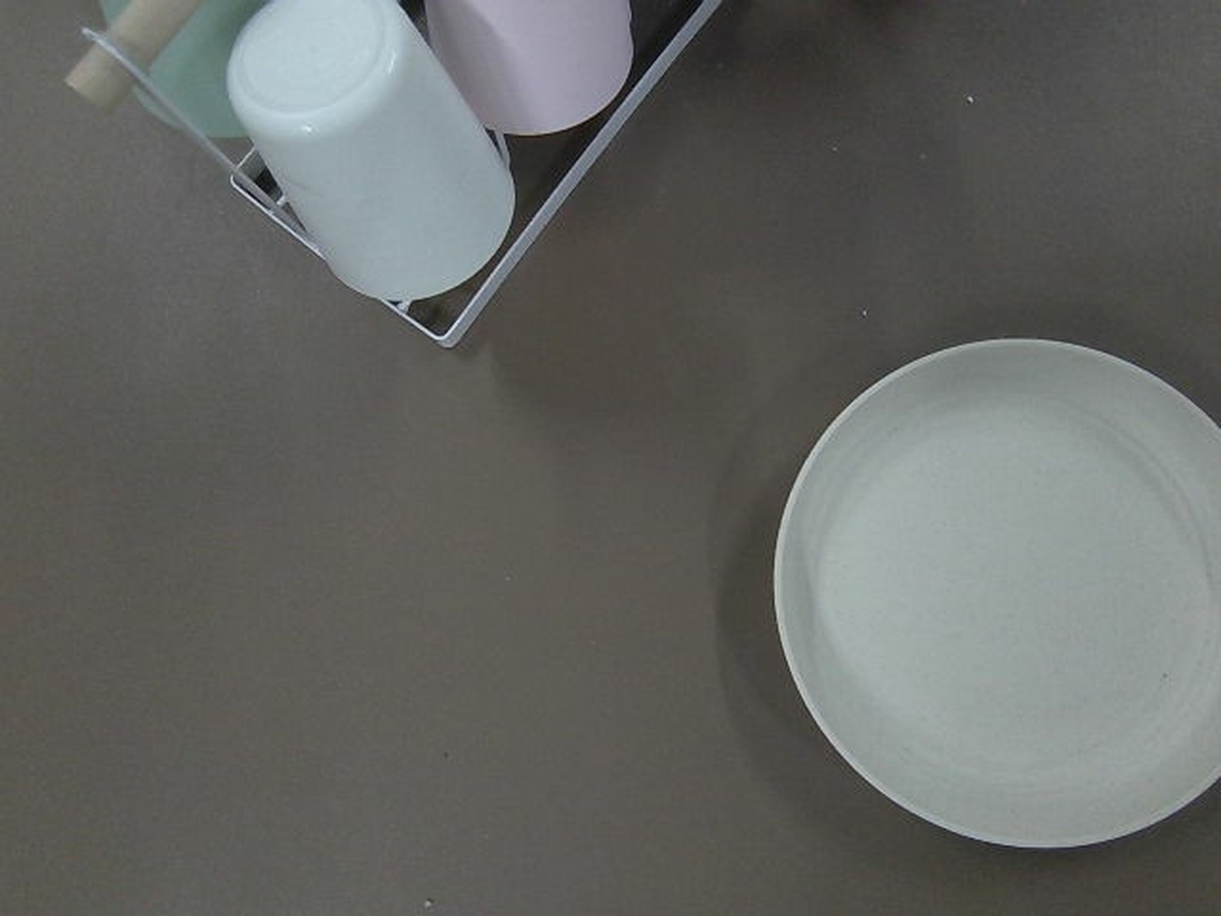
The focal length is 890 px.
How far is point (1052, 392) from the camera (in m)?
0.376
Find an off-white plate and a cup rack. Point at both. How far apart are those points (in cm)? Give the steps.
Off-white plate: pixel (998, 552), depth ~ 37.8 cm
Cup rack: pixel (548, 166), depth ~ 41.3 cm
Difference across the image ~ 26.2 cm
Depth difference = 41.3 - 37.8 = 3.5 cm
Distance = sqrt(difference across the image**2 + depth difference**2) = sqrt(26.2**2 + 3.5**2) = 26.4 cm
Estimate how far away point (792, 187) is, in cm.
40.7
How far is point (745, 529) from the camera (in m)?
0.390
